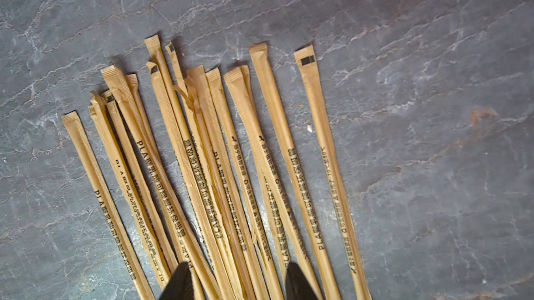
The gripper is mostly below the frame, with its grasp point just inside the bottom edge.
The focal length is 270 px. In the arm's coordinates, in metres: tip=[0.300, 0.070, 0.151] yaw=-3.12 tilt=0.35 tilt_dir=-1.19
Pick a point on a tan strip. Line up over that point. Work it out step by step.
Tan strip: pixel (304, 56)
Spot straight below the gripper: (262, 170)
Error right in the image ≈ 0.033 m
Error up in the image ≈ 0.088 m
Image right, in the arm's axes = (cos(yaw), sin(yaw)) = (cos(-3.12), sin(-3.12)) = (-1.000, -0.022)
Image up, in the arm's axes = (-sin(yaw), cos(yaw)) = (0.022, -1.000)
Move = error right × image right + error up × image up = 0.033 × (-1.000, -0.022) + 0.088 × (0.022, -1.000) = (-0.031, -0.089) m
Goal = tip + move = (0.300, 0.070) + (-0.031, -0.089) = (0.269, -0.019) m
Distance to move = √((-0.031)² + (-0.089)²) = 0.094 m
Already lined up (within 0.02 m)? 0.094 ≥ 0.02, so no
